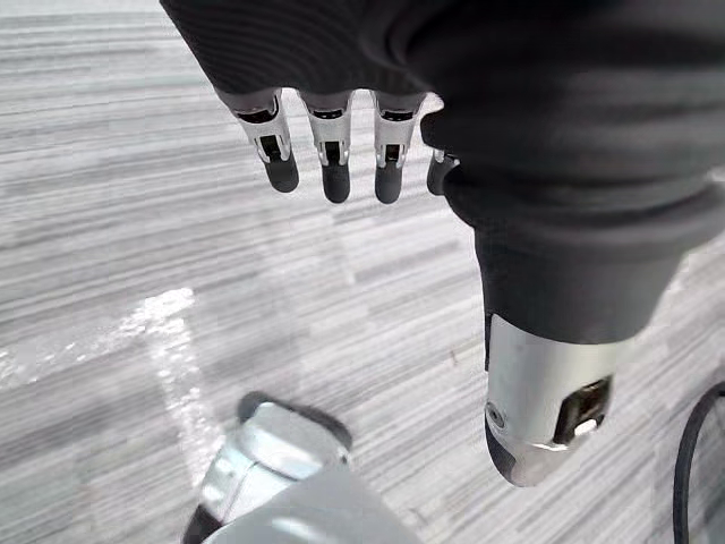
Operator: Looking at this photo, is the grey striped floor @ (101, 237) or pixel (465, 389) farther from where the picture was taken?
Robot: pixel (465, 389)
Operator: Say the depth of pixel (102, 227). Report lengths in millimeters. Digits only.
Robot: 495
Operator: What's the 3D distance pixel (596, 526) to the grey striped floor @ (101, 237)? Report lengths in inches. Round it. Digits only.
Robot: 43
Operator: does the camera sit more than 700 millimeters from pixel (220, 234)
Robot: No
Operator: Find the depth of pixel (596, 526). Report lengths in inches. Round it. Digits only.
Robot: 29
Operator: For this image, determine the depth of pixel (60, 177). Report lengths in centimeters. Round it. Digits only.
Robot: 49
